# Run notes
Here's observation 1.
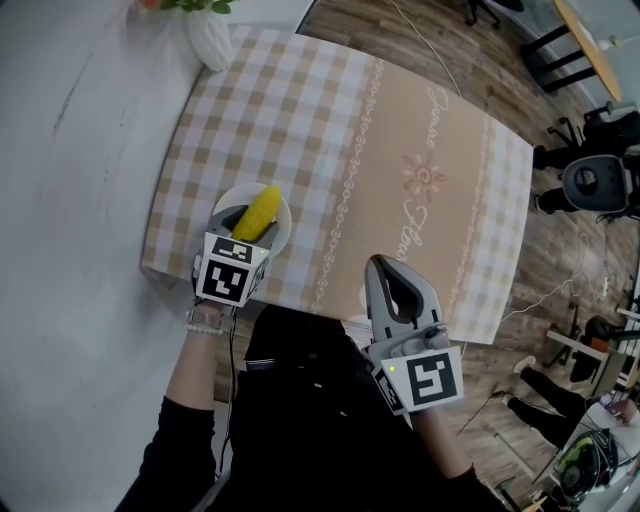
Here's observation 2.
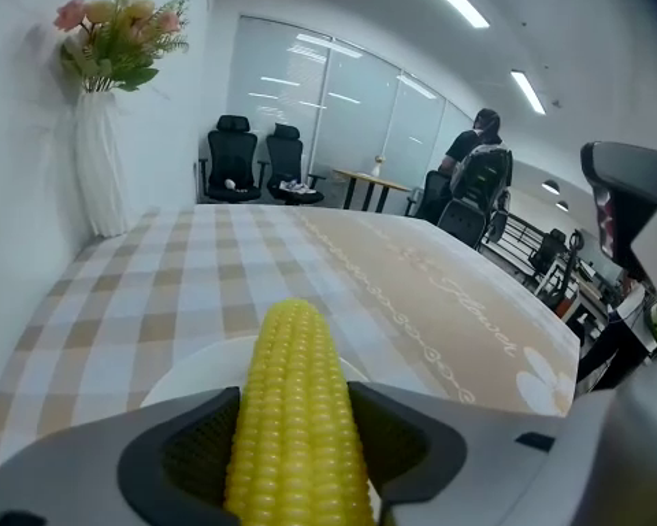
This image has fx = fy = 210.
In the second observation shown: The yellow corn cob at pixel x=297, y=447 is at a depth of 0.052 meters.
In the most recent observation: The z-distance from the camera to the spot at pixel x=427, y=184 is 1.891 meters.
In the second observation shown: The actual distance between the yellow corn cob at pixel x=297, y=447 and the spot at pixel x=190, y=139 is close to 1.817 meters.
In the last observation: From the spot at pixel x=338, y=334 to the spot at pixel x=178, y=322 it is 0.139 meters.
